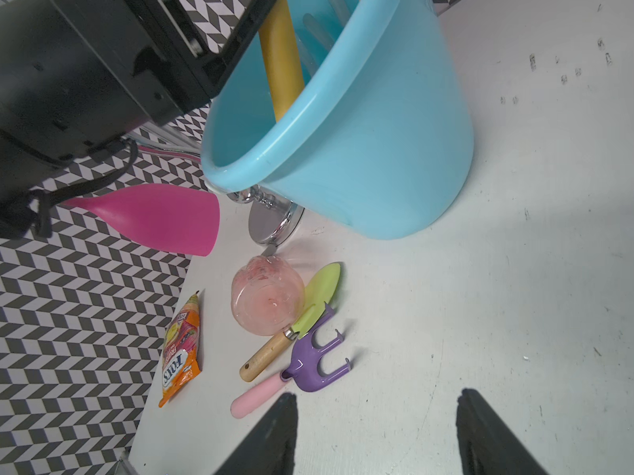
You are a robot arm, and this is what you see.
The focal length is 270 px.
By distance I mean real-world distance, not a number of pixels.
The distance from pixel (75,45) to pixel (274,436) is 168 mm.
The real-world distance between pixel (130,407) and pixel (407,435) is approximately 696 mm.
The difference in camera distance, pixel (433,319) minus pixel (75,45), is 89 mm.
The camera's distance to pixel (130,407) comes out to 660 mm.
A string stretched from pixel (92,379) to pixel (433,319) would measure 726 mm.
